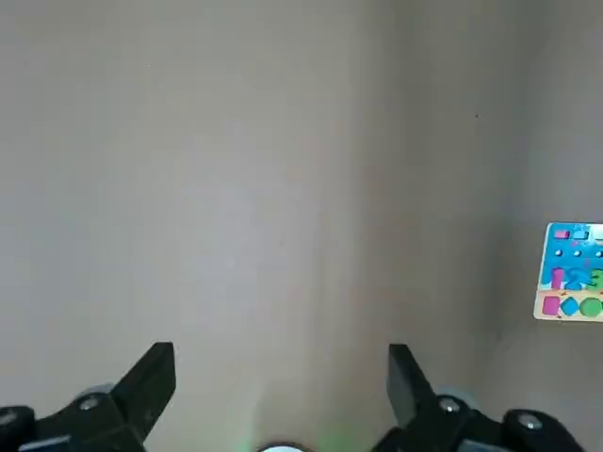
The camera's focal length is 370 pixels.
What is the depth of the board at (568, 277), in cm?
67.5
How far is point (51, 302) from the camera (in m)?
0.671
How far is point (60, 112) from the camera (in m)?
0.605
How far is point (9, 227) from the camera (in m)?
0.644
